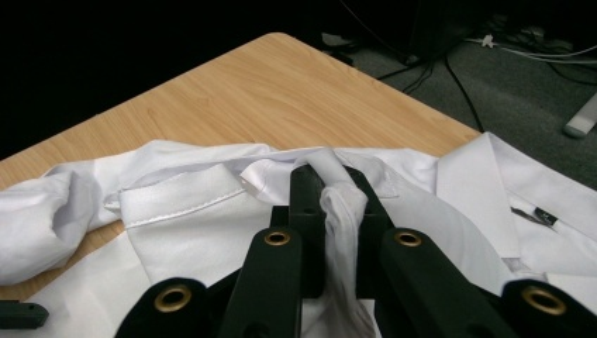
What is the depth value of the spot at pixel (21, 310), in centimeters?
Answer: 20.4 centimeters
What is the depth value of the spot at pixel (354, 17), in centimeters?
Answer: 133.1 centimeters
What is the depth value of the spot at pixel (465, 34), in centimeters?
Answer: 150.1 centimeters
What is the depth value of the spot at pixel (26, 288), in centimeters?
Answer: 24.0 centimeters
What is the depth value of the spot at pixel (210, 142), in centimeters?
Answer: 33.2 centimeters
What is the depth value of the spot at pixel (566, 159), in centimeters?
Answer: 105.4 centimeters
